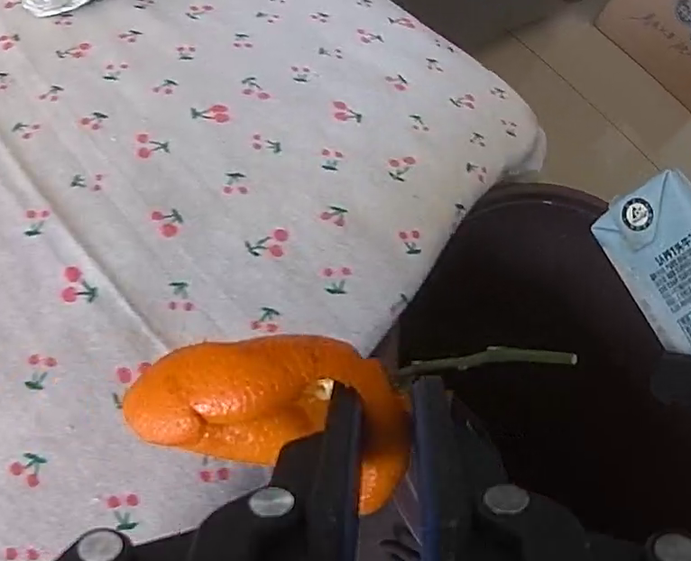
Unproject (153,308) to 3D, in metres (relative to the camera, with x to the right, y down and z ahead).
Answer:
(-0.067, 0.010, 0.187)

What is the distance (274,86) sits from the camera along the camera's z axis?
0.26 metres

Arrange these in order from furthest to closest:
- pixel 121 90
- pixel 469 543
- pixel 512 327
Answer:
pixel 512 327 → pixel 121 90 → pixel 469 543

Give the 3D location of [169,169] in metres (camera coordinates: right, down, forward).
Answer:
(-0.074, -0.046, 0.220)

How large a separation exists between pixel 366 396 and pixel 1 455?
0.12 meters

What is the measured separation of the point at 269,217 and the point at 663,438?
0.32 metres

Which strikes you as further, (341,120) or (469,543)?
(341,120)

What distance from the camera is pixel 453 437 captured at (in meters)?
0.10

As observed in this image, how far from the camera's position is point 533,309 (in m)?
0.41

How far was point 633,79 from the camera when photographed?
1020mm

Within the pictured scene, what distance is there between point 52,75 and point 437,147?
0.20 metres

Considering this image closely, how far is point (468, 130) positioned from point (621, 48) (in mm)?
1066

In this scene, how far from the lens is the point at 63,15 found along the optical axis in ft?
0.83

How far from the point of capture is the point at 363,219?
23.3cm

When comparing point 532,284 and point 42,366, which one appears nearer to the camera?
point 42,366

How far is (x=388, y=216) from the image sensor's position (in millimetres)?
237

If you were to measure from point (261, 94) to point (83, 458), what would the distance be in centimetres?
18.3

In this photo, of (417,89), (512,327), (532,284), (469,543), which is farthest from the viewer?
(512,327)

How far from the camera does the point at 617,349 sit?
379mm

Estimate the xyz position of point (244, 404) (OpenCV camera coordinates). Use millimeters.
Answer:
(-20, 25, 109)

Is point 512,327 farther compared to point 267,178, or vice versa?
point 512,327

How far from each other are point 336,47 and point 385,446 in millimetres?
246

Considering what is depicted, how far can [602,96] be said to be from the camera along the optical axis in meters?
0.93
